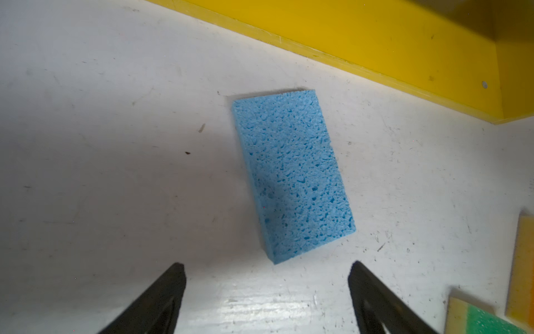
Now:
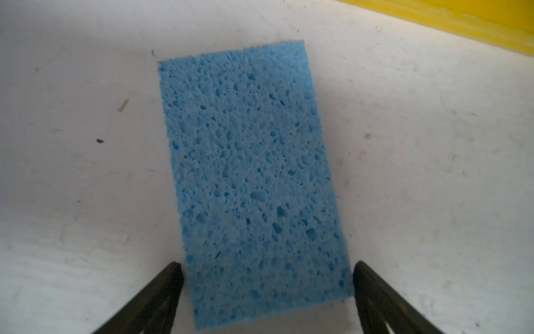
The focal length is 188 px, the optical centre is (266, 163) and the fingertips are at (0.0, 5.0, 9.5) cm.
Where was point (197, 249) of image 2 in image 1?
[270, 214]
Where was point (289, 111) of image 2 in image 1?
[312, 130]
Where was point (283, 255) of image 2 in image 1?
[318, 212]
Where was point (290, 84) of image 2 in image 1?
[311, 114]
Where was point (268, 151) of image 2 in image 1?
[303, 153]
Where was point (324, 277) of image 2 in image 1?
[340, 222]
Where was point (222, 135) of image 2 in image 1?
[277, 145]
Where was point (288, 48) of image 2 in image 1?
[307, 93]
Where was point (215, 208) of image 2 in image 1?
[278, 189]
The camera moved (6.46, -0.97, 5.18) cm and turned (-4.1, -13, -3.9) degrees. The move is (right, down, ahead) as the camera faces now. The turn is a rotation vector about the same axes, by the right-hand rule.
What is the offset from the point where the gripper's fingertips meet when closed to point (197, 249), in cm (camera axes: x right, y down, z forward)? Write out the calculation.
Same point in image 1: (270, 214)
Lens distortion: small
With the camera's turn undone = (270, 214) rotated by (4.1, 13, 3.9) degrees = (310, 203)
Shift in x = 310 - 197 = 113 px
Pixels from centre = 310 - 266 = 44 px
Depth = (focal length * move right - pixels from centre * move ahead) / shift = (188 * 6.46 - 44 * 5.18) / 113 = (1214.48 - 227.92) / 113 = 986.56 / 113 = 8.7 cm
Right of the camera ≈ -3.2 cm
Down from the camera ≈ 3.8 cm
From the fingertips = (right, down, depth) - fingertips = (-3.2, 3.8, 8.7) - (0.0, 5.0, 9.5) = (-3.2, -1.2, -0.8) cm
Between the fingers? maybe
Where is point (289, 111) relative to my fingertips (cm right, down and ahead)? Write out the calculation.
Same point in image 1: (312, 130)
Lens distortion: small
With the camera's turn undone = (312, 130) rotated by (4.1, 13, 3.9) degrees = (365, 117)
Shift in x = 365 - 289 = 76 px
Pixels from centre = 365 - 266 = 99 px
Depth = (focal length * move right - pixels from centre * move ahead) / shift = (188 * 6.46 - 99 * 5.18) / 76 = (1214.48 - 512.82) / 76 = 701.66 / 76 = 9.2 cm
Right of the camera ≈ 1.2 cm
Down from the camera ≈ -2.4 cm
From the fingertips = (right, down, depth) - fingertips = (1.2, -2.4, 9.2) - (0.0, 5.0, 9.5) = (1.2, -7.4, -0.3) cm
Between the fingers? no
